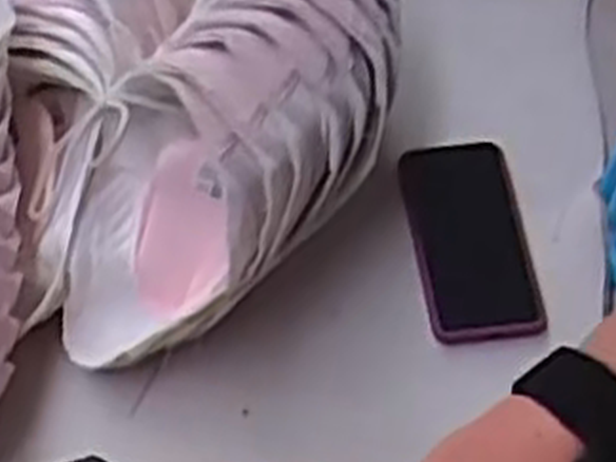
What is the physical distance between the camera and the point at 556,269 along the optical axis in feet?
3.22

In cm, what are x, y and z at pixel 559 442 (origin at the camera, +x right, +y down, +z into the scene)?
(6.7, 5.7, 34.8)

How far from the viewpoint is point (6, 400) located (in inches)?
34.89

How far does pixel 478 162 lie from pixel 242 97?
9.90 inches

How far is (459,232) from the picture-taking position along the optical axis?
108.4 cm

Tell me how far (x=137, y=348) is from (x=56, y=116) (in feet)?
0.68

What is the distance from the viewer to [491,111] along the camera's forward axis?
1.21 meters

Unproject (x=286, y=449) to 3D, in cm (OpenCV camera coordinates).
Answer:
(-1.6, 16.1, 94.1)

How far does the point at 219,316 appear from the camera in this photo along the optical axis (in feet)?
2.84

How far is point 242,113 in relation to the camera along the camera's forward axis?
85.9 centimetres

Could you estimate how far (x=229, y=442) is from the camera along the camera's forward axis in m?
0.92

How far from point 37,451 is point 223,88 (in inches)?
11.12

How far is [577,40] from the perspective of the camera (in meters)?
1.17

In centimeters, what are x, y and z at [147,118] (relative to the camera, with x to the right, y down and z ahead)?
(-11.2, -7.7, 88.8)

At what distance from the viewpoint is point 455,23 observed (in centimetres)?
112.2
